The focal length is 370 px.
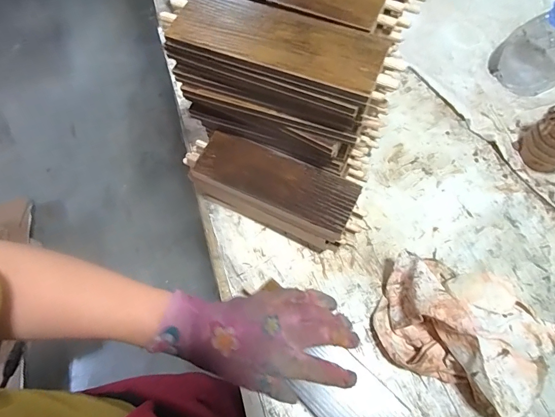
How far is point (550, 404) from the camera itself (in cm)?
39.7

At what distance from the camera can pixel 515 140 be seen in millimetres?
516

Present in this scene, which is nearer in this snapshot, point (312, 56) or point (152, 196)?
point (312, 56)

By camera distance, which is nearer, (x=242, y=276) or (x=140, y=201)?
(x=242, y=276)

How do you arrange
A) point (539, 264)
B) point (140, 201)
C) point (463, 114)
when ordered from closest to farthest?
point (539, 264)
point (463, 114)
point (140, 201)

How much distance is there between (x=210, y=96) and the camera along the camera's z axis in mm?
372

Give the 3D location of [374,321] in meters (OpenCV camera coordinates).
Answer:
(0.112, 0.131, 0.423)

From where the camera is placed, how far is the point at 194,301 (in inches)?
13.83

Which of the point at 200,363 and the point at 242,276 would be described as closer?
the point at 200,363

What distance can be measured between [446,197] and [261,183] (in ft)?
0.86

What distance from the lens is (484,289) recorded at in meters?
0.41

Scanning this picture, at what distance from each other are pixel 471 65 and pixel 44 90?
2.04 m

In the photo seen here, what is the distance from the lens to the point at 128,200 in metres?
1.55

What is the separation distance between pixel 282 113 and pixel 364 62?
0.09 metres

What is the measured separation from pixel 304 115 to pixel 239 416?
35.5cm

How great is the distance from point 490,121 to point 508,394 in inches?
14.22

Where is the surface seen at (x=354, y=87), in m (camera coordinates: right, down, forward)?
(0.061, -0.095, 0.285)

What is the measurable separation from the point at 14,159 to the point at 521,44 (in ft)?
6.30

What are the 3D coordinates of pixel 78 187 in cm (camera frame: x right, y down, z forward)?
(-85.1, -8.8, 158.6)

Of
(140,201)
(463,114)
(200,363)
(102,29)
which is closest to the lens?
(200,363)

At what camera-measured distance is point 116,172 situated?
1625 mm

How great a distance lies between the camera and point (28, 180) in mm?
1619

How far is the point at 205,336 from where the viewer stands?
0.33 m
